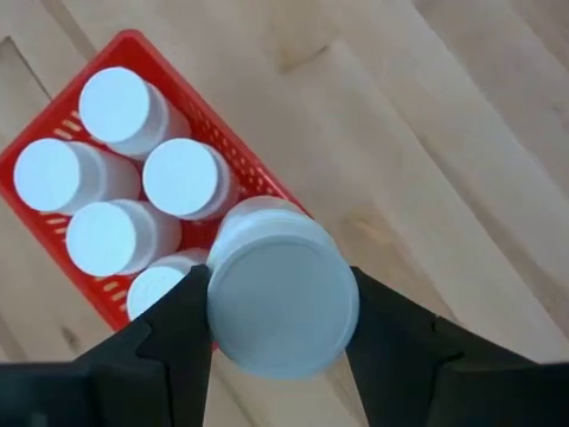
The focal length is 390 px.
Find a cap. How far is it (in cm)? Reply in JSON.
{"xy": [281, 301], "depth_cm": 8.8}
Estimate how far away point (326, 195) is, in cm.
23.9
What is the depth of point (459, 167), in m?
0.229
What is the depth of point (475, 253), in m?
0.228
